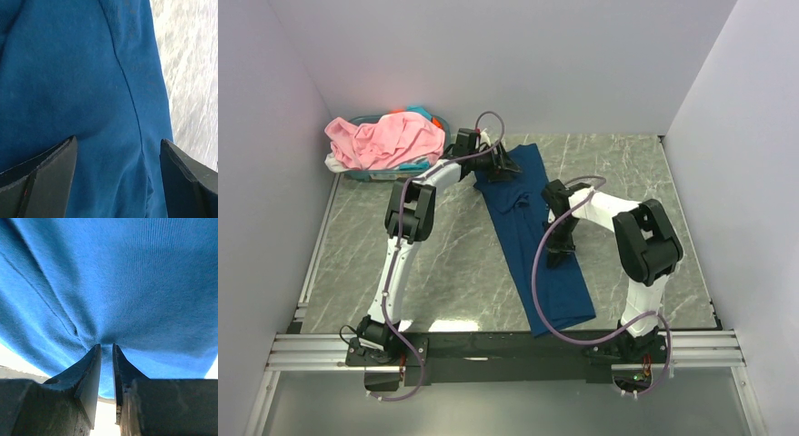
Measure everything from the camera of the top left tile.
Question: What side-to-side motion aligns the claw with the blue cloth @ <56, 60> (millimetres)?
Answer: 31 millimetres left.

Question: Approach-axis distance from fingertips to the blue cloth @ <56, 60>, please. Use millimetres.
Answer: Still 17 millimetres.

